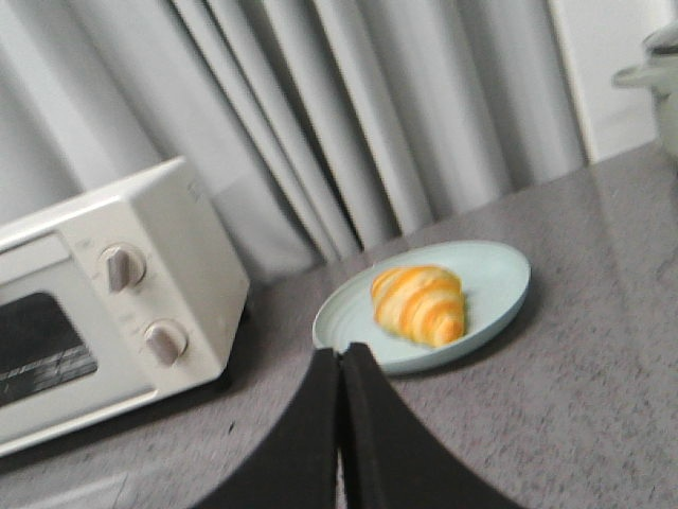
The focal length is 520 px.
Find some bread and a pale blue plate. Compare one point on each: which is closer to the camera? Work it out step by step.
Bread: pixel (420, 304), depth ~ 42.8 cm
Pale blue plate: pixel (498, 278), depth ~ 48.0 cm
Comparison: 42.8 < 48.0
Closer to the camera: bread
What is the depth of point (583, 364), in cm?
34.7
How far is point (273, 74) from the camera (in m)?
0.67
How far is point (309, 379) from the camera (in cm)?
9.6
